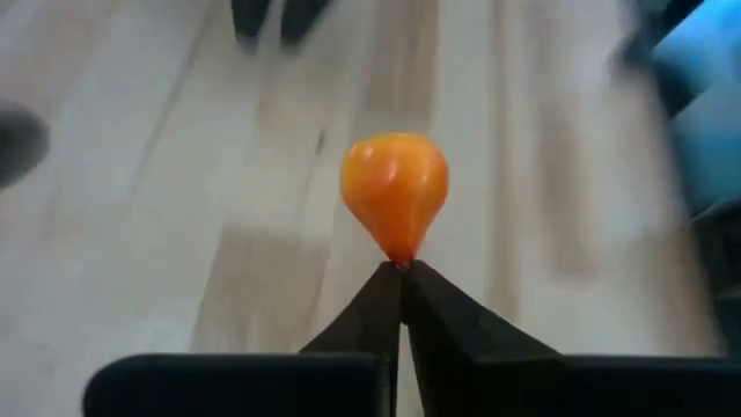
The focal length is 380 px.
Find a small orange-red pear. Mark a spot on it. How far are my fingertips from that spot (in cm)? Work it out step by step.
Where the fingertips would meet: pixel (407, 278), depth: about 11.0 cm
Small orange-red pear: pixel (395, 166), depth: about 10.9 cm
Forward = object depth - fingertip depth = 10.9 - 11.0 = -0.1 cm
Right of the fingertips: about -0.4 cm
Down from the fingertips: about -3.2 cm
Straight-line distance = sqrt(forward^2 + right^2 + down^2) = sqrt((-0.1)^2 + (-0.4)^2 + (-3.2)^2) = 3.2 cm
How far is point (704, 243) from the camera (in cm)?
19.4
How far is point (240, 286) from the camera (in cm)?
15.3
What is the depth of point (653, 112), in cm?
23.0
